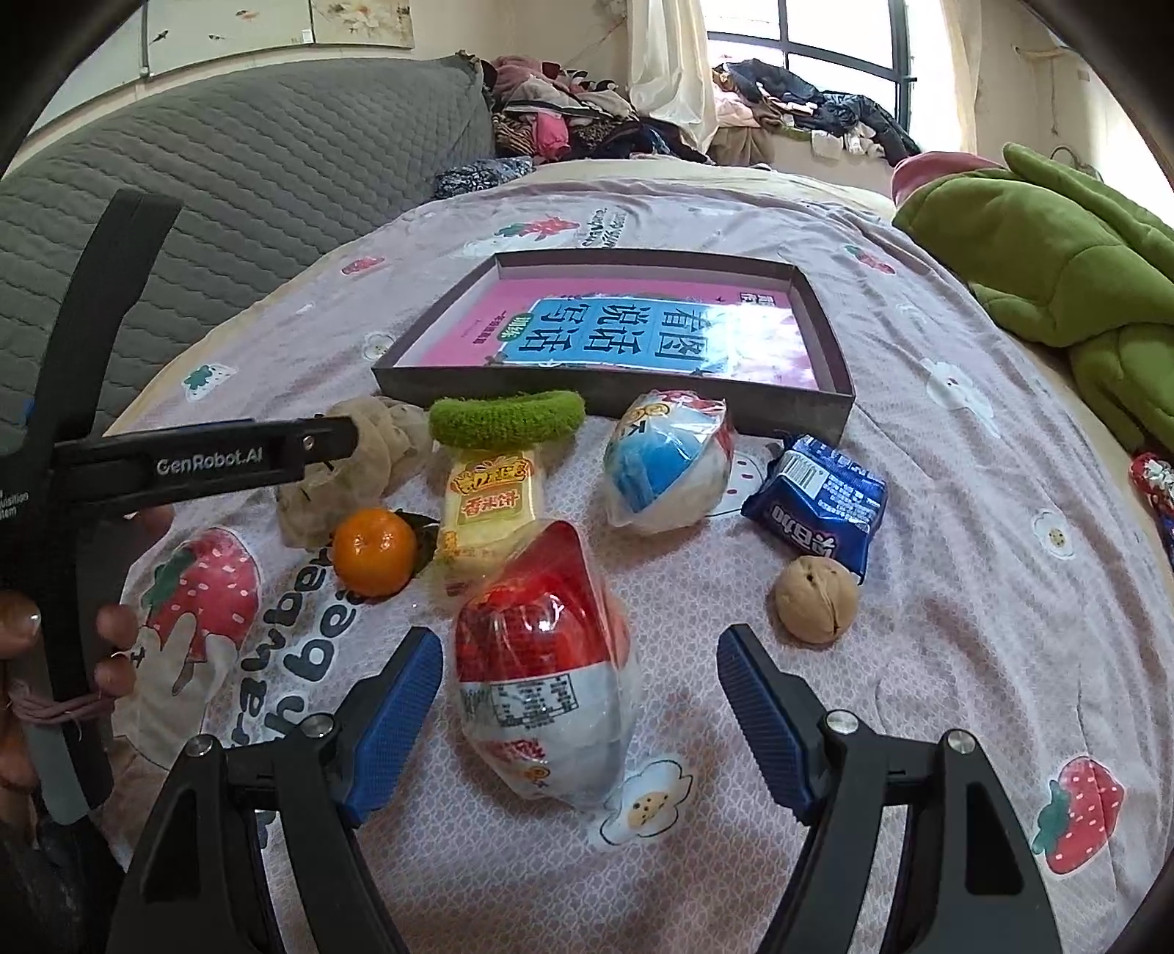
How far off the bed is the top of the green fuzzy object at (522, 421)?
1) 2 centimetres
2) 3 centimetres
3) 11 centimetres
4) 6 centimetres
2
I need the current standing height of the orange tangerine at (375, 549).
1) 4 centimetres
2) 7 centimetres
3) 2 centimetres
3
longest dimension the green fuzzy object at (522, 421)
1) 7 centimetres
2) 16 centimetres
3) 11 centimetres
1
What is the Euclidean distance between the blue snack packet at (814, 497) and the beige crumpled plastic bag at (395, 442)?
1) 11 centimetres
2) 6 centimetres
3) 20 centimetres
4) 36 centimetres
3
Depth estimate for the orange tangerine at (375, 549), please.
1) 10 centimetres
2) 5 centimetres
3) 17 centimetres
3
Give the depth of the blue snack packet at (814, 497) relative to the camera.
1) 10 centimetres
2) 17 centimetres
2
